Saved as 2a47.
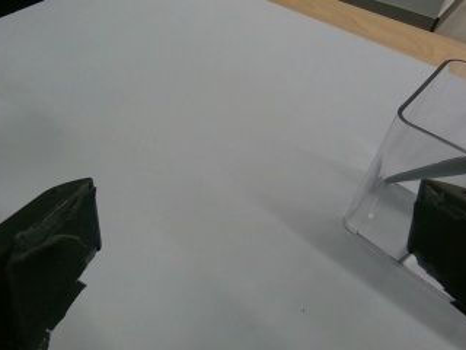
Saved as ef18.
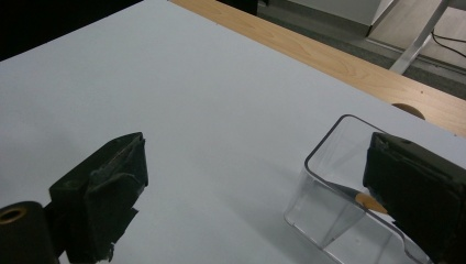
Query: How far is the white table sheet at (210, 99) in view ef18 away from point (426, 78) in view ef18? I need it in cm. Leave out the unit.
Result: 141.7
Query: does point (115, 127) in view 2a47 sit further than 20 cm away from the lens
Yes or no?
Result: Yes
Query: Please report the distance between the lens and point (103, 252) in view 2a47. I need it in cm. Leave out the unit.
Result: 21.4
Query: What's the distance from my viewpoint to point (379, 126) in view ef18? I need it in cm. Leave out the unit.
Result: 29.3
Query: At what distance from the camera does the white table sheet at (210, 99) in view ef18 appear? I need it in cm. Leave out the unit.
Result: 33.2
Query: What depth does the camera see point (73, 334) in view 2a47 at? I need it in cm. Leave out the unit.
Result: 18.4
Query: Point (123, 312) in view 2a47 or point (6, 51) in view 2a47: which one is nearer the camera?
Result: point (123, 312) in view 2a47
